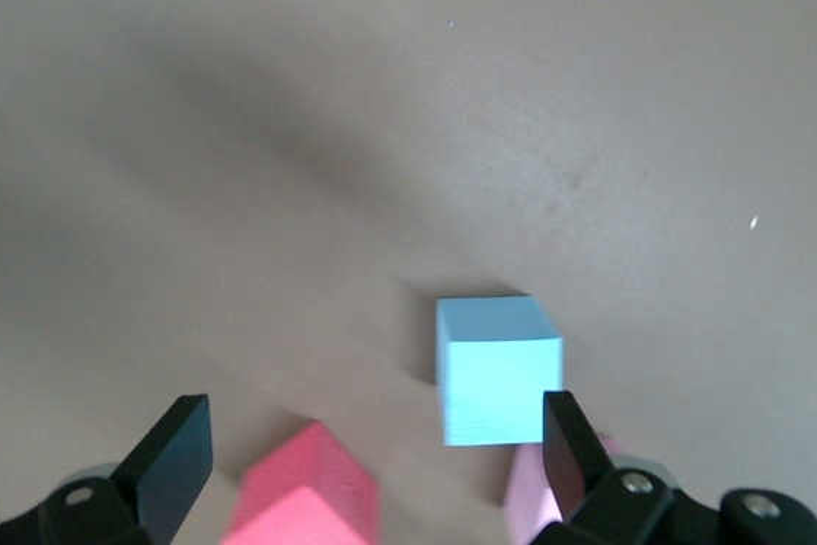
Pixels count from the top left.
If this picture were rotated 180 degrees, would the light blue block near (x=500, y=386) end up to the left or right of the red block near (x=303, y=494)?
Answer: left
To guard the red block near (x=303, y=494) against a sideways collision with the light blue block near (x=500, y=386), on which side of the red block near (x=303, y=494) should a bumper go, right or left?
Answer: right
